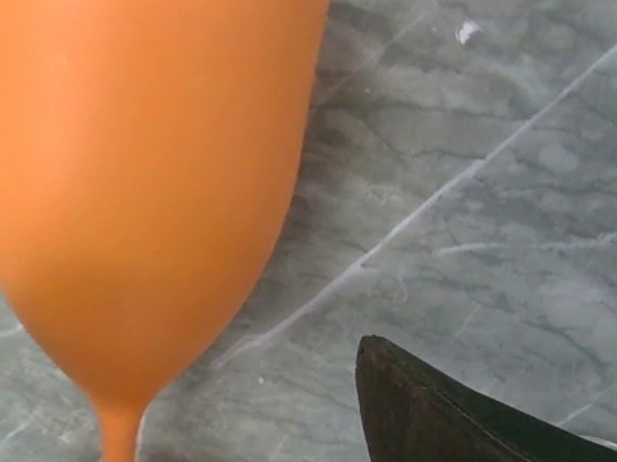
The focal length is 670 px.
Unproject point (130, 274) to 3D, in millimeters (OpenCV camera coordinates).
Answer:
(-36, 9, 132)

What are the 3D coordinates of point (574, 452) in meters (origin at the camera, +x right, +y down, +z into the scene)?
(0.033, 0.028, 0.088)

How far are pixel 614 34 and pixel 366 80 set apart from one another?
61 millimetres

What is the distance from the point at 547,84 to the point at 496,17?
2.2cm

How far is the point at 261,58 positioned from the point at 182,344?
65 millimetres

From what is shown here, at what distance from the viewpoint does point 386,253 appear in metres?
0.199

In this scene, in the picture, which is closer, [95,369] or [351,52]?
[95,369]

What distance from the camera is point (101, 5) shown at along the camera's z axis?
111 mm

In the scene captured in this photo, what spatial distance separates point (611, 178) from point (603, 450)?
0.115 metres

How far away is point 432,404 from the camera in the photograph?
0.347 ft

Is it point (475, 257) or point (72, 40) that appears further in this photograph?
point (475, 257)

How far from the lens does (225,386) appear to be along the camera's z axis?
0.695ft

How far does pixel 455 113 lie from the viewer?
0.189 m

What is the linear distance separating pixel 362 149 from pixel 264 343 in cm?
6.6

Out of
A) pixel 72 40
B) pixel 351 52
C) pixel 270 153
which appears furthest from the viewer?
pixel 351 52

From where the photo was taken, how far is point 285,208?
0.155 metres

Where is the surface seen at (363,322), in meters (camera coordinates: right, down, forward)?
(0.016, 0.027, 0.204)

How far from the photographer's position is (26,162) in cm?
12.3

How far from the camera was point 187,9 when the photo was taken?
0.115 m

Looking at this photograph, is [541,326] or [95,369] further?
[541,326]

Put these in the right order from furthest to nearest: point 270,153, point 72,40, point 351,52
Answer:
point 351,52 > point 270,153 > point 72,40

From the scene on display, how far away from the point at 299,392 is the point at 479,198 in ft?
0.260

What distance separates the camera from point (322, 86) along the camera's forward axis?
189 millimetres
